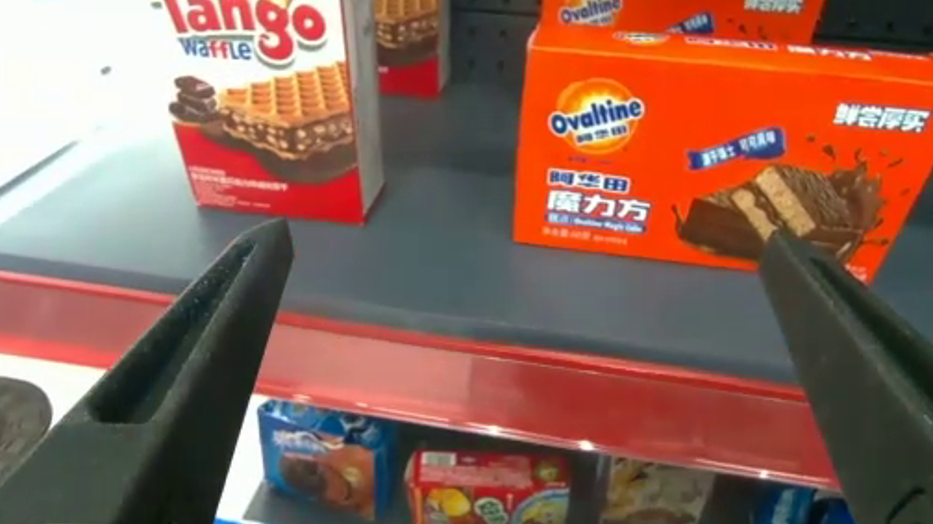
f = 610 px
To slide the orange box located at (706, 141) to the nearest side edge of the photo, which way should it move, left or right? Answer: right
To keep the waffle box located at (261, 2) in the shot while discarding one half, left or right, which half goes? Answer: right
